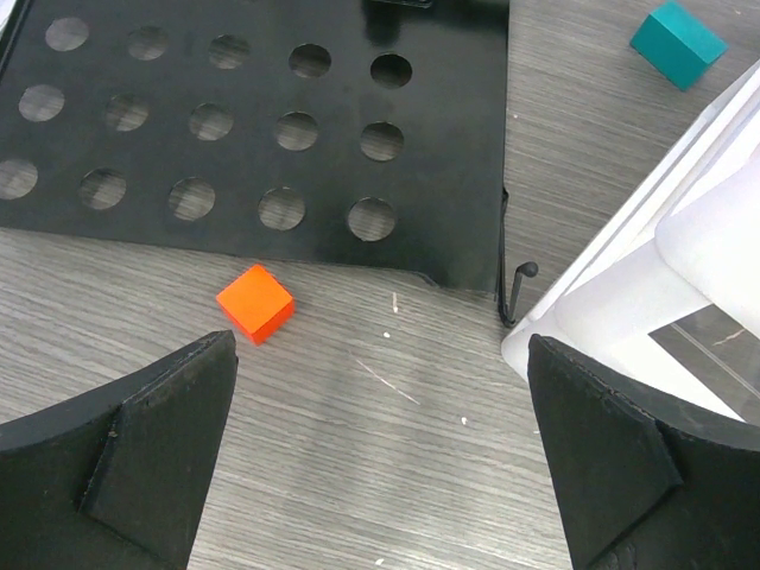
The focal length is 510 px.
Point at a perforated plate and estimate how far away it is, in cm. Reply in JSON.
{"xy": [240, 127], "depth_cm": 27.9}
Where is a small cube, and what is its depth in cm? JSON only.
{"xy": [254, 299], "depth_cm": 23.1}
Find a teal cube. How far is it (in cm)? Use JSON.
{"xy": [677, 44], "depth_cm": 32.0}
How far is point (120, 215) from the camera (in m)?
0.253
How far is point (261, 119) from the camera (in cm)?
28.2
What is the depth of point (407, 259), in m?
0.262
